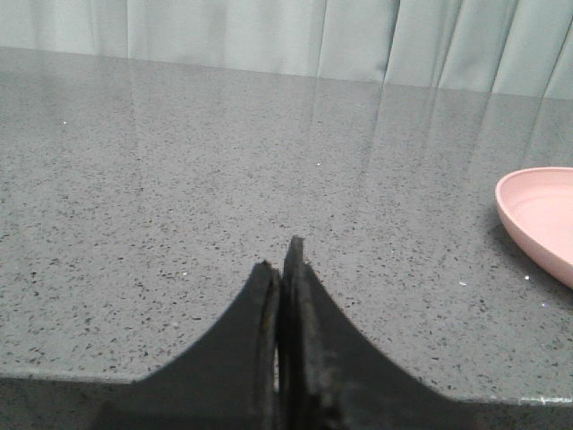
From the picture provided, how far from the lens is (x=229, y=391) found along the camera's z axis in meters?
0.06

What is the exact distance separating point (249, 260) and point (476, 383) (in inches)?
5.15

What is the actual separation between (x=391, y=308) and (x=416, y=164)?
0.22 meters

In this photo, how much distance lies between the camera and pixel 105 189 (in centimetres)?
32.0

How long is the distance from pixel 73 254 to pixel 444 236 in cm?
23.5

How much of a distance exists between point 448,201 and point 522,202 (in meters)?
0.06

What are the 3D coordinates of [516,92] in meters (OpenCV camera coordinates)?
(0.399, -0.178, 0.771)

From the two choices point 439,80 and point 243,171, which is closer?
point 243,171

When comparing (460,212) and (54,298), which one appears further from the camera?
(460,212)

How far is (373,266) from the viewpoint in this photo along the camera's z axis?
0.26m

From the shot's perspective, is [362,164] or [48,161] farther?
[362,164]

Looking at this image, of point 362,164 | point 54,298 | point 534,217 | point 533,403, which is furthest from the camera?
point 362,164

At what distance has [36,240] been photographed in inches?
10.09

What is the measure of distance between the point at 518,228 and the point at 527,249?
0.01 metres

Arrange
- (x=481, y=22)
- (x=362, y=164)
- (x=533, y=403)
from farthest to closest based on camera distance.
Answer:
(x=481, y=22) → (x=362, y=164) → (x=533, y=403)

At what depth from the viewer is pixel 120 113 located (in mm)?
479

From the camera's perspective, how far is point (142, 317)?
0.687 feet

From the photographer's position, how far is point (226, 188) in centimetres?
33.9

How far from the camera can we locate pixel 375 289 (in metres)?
0.24

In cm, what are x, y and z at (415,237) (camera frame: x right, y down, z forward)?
(8.8, 2.9, 30.0)

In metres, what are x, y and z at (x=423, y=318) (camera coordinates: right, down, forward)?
(0.070, 0.063, 0.227)

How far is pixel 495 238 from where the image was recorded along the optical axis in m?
0.31
